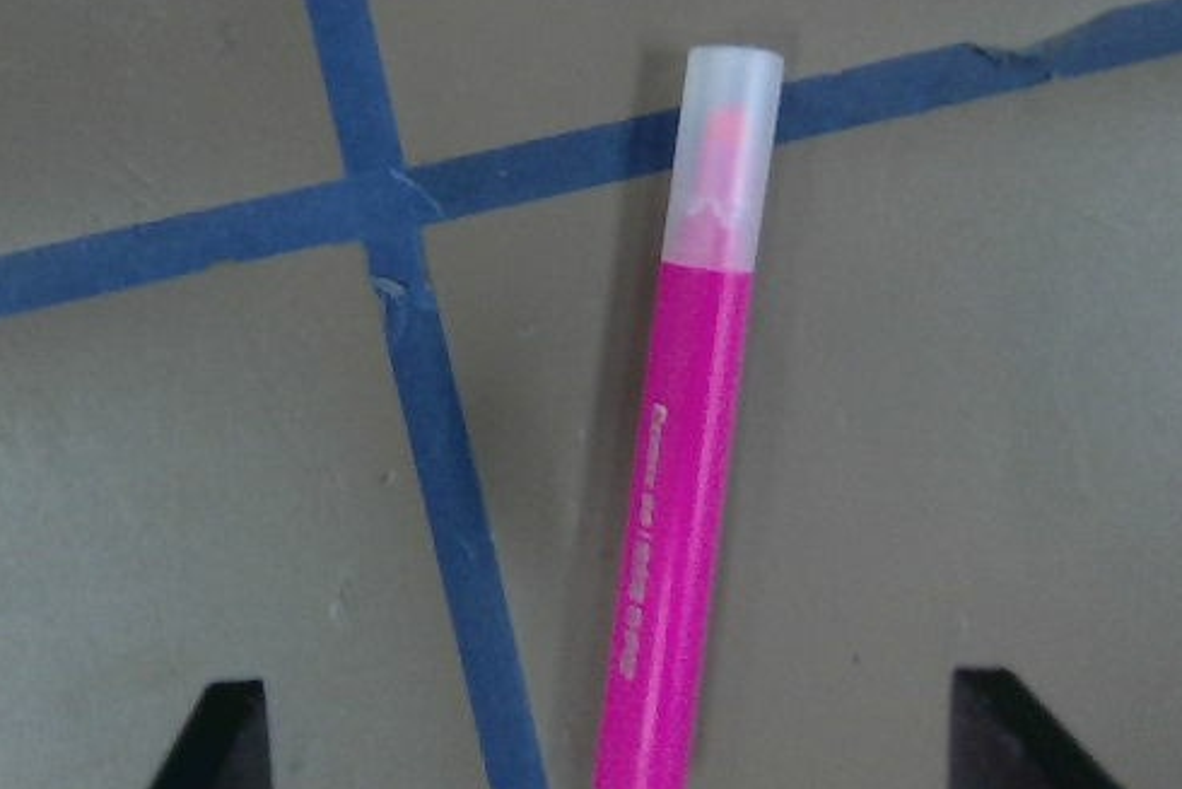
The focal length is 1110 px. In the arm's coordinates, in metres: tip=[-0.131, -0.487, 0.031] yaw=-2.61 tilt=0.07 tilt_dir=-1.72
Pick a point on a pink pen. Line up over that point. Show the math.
Pink pen: at (732, 83)
Going straight down, the gripper lands at: (578, 616)
Offset right in the picture ≈ 0.024 m
Offset up in the picture ≈ 0.092 m
Picture right, in the arm's axes = (cos(yaw), sin(yaw)) = (cos(-2.61), sin(-2.61)) = (-0.862, -0.507)
Picture up, in the arm's axes = (-sin(yaw), cos(yaw)) = (0.507, -0.862)
Move = offset right × picture right + offset up × picture up = 0.024 × (-0.862, -0.507) + 0.092 × (0.507, -0.862) = (0.026, -0.091) m
New position = tip + move = (-0.131, -0.487) + (0.026, -0.091) = (-0.105, -0.578) m
Distance to move = √(0.026² + (-0.091)²) = 0.095 m
Lined up before moving (within 0.02 m)? 0.095 ≥ 0.02, so no
